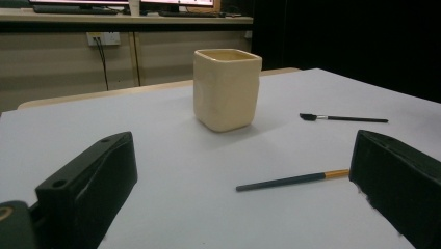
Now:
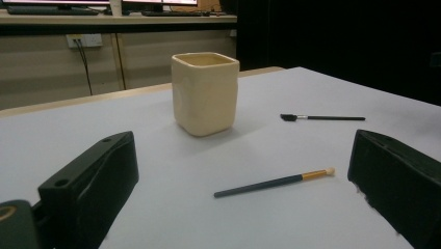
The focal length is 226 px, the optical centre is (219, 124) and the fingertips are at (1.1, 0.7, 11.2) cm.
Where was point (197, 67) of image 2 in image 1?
[220, 62]
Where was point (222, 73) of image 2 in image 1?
[244, 68]
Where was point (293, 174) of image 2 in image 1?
[315, 172]
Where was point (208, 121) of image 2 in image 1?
[228, 117]
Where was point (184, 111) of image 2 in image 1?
[205, 106]
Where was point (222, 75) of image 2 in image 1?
[244, 71]
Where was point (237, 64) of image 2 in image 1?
[260, 60]
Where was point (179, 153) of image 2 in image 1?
[199, 147]
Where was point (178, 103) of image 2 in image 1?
[199, 98]
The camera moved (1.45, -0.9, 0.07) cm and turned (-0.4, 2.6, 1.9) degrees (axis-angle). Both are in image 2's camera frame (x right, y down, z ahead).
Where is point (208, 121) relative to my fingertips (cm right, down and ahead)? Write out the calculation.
Match in image 1: (228, 117)
Lens distortion: small
Corrected for the turn = (228, 117) rotated by (0.4, -2.6, -1.9) degrees = (217, 115)
Parallax in x = 217 − 208 = 9 px, too small to triangulate
Estimated depth ≈ 32.8 cm
Right of the camera = (x − centre x) × depth ÷ focal length = (208 − 219) × 32.8 ÷ 226 = -1.6 cm
Down from the camera = (y − centre y) × depth ÷ focal length = (121 − 124) × 32.8 ÷ 226 = -0.4 cm
Offset = (right, down, depth) − fingertips = (-1.6, -0.4, 32.8) − (1.1, 0.7, 11.2) = (-2.7, -1.1, 21.6) cm
Between the fingers? no
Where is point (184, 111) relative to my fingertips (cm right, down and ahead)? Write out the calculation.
Match in image 1: (205, 106)
Lens distortion: small
Corrected for the turn = (205, 106) rotated by (0.4, -2.6, -1.9) degrees = (194, 105)
Parallax in x = 194 − 184 = 10 px
Pixels from centre = 194 − 219 = -25 px
Depth = (focal length × move right − pixels from centre × move ahead) ÷ parallax = (226 × 1.45 − (-25) × 0.07) ÷ 10 = (327.7 − (-1.75)) ÷ 10 = 329.45 ÷ 10 = 32.9 cm
Right of the camera = (x − centre x) × depth ÷ focal length = (184 − 219) × 32.9 ÷ 226 = -5.1 cm
Down from the camera = (y − centre y) × depth ÷ focal length = (111 − 124) × 32.9 ÷ 226 = -1.9 cm
Offset = (right, down, depth) − fingertips = (-5.1, -1.9, 32.9) − (1.1, 0.7, 11.2) = (-6.2, -2.6, 21.7) cm
Between the fingers? no
